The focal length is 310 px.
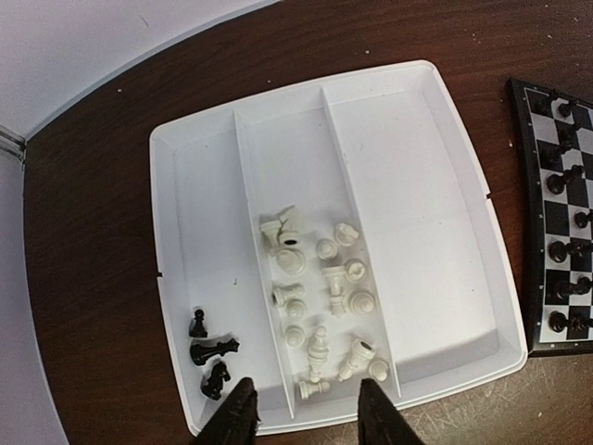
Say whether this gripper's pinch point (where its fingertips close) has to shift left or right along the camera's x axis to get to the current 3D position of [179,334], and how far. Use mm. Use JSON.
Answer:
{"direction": "left", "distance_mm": 101}

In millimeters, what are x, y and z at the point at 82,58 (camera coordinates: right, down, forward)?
(-308, -239, 310)

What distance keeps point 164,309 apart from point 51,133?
1.147 feet

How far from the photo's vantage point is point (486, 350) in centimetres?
22.2

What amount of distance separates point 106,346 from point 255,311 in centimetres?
17.3

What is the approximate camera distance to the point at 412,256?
246mm

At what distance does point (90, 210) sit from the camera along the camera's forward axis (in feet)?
0.97

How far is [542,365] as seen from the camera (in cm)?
21.3

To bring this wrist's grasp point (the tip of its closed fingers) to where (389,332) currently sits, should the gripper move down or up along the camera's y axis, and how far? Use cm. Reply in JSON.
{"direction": "down", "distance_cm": 2.8}

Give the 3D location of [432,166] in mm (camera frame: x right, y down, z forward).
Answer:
(114, -58, 259)

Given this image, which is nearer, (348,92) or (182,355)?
(182,355)

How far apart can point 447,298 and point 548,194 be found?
0.460 ft

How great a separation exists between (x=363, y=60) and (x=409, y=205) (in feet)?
0.54

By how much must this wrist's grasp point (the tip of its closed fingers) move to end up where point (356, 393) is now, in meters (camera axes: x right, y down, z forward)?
(0.040, 0.077, 0.132)

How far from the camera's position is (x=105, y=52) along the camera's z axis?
321mm

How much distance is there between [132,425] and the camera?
0.800ft

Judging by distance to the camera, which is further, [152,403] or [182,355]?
[152,403]

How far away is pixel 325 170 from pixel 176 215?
14.3 centimetres

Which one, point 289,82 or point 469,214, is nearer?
point 469,214

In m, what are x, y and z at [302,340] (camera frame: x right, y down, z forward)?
(-0.002, 0.086, 0.236)

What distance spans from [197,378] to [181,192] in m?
0.17

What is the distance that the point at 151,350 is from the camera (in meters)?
0.26

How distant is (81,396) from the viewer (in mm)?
255

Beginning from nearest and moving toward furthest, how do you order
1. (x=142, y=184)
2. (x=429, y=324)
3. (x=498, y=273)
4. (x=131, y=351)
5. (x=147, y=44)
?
(x=498, y=273)
(x=429, y=324)
(x=131, y=351)
(x=142, y=184)
(x=147, y=44)

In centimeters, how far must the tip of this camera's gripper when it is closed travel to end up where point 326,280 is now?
15.8

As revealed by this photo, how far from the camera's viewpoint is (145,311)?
0.871 ft

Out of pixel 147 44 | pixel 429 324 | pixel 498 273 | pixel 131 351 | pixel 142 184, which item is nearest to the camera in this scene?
pixel 498 273
